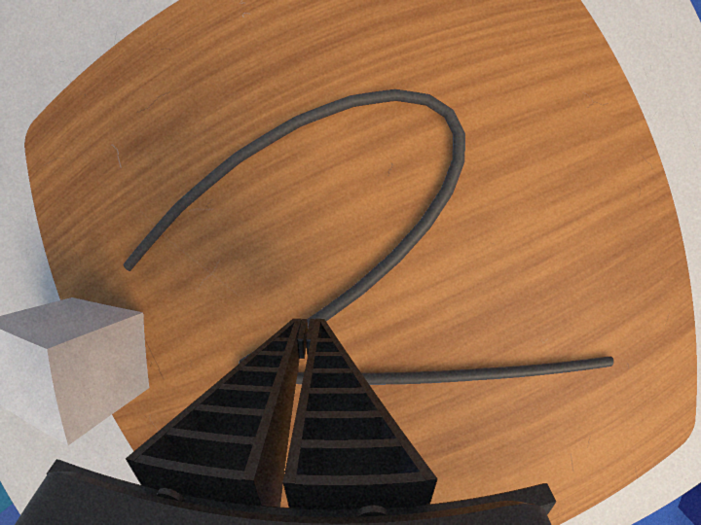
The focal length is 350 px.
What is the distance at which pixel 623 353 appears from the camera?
14.9 cm

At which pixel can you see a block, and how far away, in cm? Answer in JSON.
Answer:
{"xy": [71, 365], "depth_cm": 11.1}

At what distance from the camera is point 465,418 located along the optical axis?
0.520ft

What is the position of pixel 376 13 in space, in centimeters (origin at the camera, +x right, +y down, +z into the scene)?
(1.3, -12.3, 14.3)

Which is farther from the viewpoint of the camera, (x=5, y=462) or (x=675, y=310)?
(x=5, y=462)

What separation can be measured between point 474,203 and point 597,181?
0.070 meters

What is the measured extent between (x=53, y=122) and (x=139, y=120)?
0.277 feet

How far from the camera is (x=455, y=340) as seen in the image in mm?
155

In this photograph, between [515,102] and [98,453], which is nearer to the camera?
[515,102]

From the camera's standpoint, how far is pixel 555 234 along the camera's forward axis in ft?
0.483

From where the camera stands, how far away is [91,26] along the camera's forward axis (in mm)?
155

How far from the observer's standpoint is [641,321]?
0.147 metres

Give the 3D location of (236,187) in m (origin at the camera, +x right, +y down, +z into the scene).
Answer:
(-0.053, -0.035, 0.156)

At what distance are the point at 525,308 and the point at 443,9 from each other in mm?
154

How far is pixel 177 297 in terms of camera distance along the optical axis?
16.4 cm

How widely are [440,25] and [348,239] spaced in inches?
4.57

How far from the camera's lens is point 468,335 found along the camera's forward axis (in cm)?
15.5
